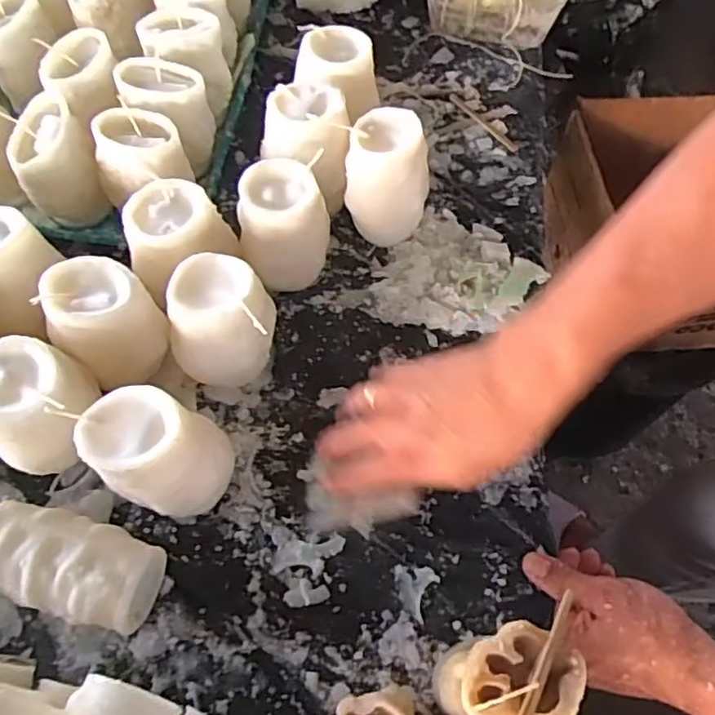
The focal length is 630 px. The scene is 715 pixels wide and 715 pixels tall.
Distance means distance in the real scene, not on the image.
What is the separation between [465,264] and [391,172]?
0.364 ft

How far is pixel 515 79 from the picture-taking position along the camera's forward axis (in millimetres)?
702

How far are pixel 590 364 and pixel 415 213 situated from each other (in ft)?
0.89

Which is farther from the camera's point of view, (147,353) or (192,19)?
(192,19)

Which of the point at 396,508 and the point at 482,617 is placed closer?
the point at 396,508

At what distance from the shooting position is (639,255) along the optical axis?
331 millimetres

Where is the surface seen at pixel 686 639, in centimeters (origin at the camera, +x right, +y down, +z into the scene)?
(20.2, 17.3, 38.8)

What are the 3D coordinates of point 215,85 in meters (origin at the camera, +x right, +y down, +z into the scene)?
(-0.138, -0.264, 0.612)

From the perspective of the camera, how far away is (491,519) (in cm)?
47.6

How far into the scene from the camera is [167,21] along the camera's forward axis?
0.58m

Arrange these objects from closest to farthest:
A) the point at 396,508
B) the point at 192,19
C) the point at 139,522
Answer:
the point at 396,508 < the point at 139,522 < the point at 192,19

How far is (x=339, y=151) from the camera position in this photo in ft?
1.77

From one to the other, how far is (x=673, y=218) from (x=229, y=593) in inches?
14.69

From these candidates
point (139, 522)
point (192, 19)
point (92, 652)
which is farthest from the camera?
point (192, 19)

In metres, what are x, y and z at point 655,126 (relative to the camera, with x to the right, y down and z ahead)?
(0.363, -0.282, 0.770)

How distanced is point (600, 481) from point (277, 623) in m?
0.93

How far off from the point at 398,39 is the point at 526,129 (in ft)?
0.61

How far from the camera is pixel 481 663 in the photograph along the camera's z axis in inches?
14.12

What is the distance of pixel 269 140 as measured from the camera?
1.792 feet

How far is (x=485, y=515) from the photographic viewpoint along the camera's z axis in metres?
0.48

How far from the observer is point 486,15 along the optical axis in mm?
699

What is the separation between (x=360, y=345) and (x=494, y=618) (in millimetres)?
240

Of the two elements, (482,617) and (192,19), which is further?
(192,19)
